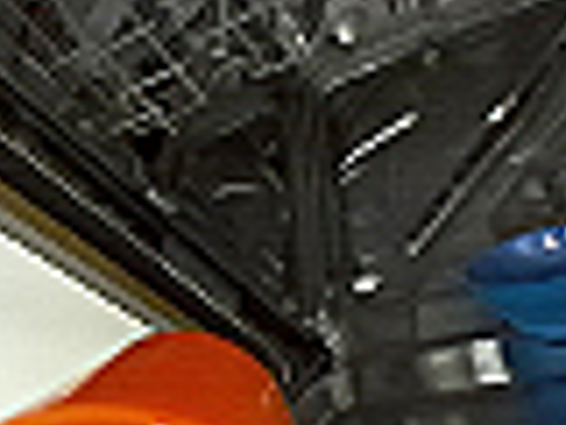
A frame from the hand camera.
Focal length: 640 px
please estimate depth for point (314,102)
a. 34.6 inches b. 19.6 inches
a
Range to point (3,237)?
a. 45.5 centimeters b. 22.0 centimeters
a
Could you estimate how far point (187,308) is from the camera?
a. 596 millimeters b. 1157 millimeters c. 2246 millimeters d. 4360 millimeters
a
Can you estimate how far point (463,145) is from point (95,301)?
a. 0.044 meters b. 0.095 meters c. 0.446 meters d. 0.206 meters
c
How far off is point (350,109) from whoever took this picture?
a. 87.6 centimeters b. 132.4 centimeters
a
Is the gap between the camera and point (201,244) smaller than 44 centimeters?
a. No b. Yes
a
